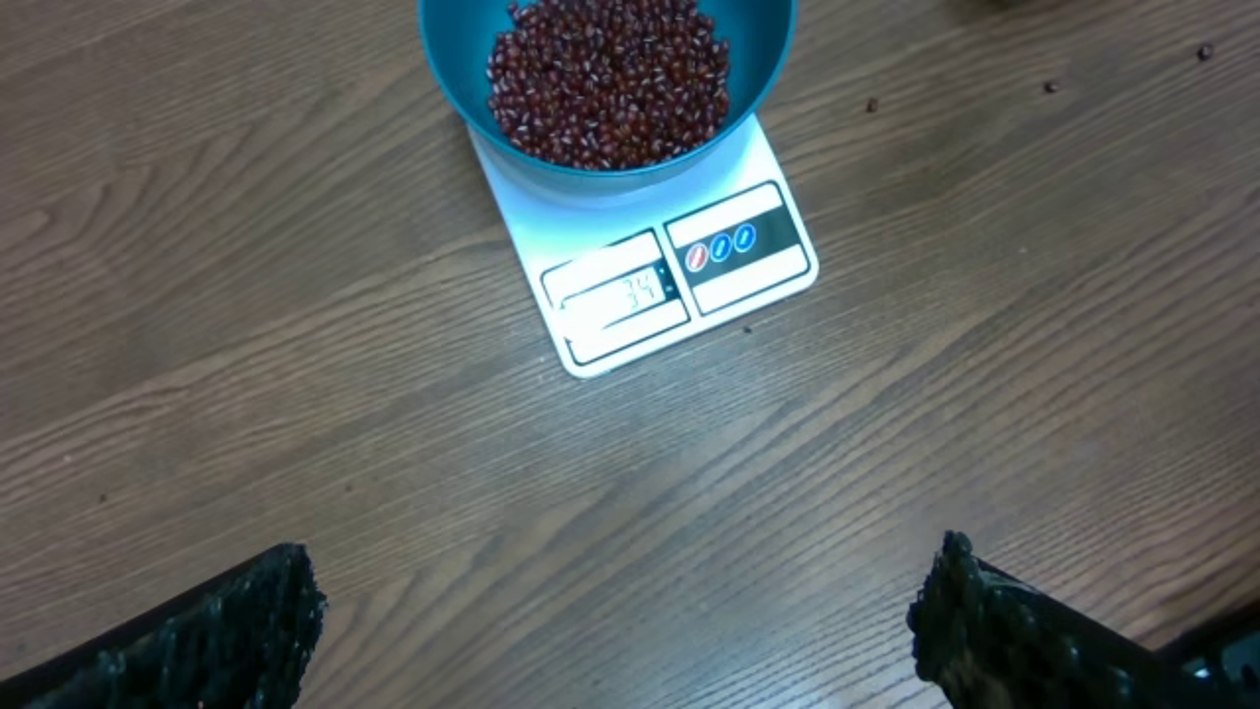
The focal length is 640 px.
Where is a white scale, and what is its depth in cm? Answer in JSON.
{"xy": [658, 258], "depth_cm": 35.3}
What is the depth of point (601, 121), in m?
0.325
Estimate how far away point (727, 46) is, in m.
0.338
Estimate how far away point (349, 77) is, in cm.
38.7
